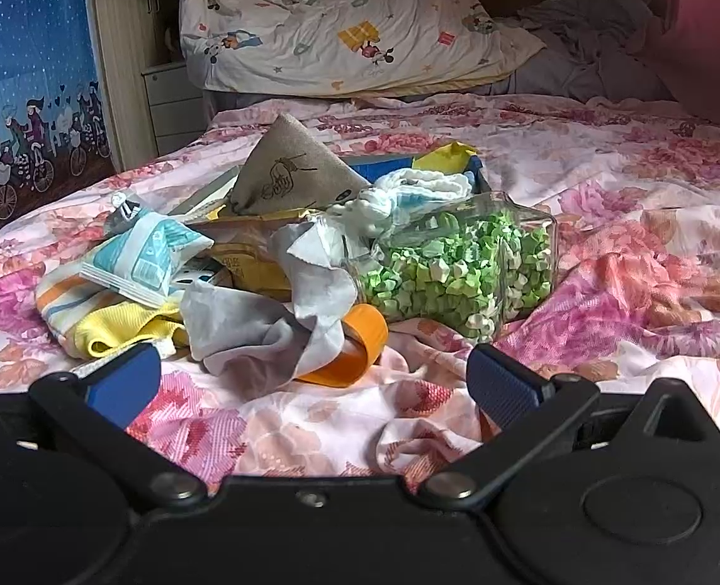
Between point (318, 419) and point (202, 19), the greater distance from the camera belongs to point (202, 19).
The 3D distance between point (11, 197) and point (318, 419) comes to 1.207 m.
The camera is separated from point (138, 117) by 1.581 m.
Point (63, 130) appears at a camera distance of 1.186 m.
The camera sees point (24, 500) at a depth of 0.048 m.
